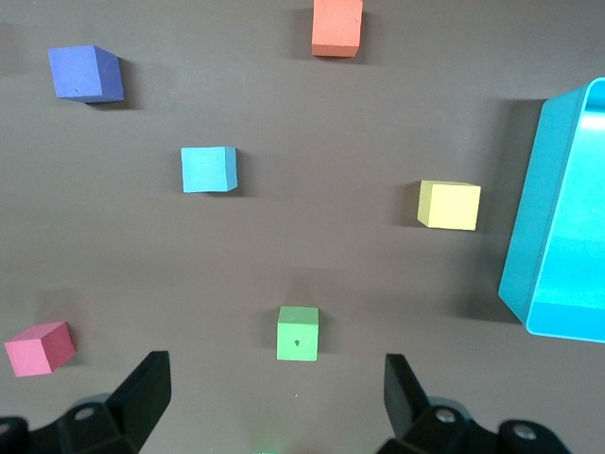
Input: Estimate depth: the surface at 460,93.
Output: 514 millimetres
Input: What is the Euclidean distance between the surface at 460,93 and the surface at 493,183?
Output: 140 millimetres
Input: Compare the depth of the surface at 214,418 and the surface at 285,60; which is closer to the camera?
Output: The surface at 285,60
